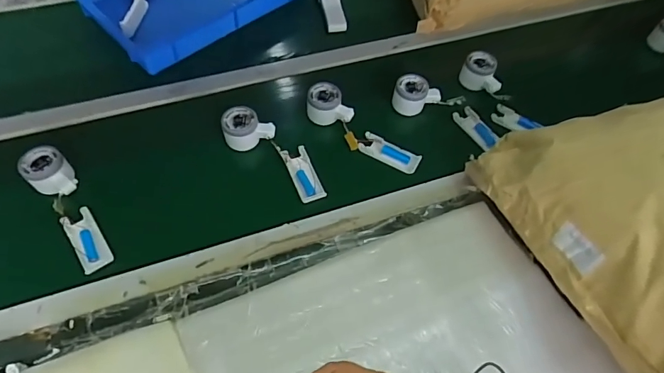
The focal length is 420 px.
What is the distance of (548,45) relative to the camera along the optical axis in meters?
1.246

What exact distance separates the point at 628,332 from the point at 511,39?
108.4cm

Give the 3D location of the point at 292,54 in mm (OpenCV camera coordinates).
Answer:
(-83, -276, 890)

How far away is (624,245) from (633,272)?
3.2 centimetres

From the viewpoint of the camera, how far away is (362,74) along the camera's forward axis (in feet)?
2.772

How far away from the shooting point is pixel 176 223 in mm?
666

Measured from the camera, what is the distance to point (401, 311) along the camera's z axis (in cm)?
59.0

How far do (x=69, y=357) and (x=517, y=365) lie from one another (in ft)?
1.845

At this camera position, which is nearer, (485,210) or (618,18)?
(485,210)

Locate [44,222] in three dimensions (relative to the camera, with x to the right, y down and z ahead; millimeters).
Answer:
(-486, 61, 716)

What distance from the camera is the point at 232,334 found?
55.5 cm

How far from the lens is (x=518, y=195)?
57.9 cm

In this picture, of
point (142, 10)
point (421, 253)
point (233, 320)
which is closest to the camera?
point (233, 320)

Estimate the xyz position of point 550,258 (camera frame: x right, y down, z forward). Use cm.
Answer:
(28.8, 9.5, 55.9)

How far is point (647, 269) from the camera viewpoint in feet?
1.482

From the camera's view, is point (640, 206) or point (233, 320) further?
point (233, 320)

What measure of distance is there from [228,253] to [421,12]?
1.977 feet

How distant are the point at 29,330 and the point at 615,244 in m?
0.735

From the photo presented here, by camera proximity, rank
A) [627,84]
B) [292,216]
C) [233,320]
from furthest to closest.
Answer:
[627,84]
[292,216]
[233,320]

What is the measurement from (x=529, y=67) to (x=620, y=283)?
984 mm

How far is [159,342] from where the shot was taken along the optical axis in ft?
1.737

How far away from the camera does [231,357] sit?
0.542m

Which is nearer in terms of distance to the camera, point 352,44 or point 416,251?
point 416,251
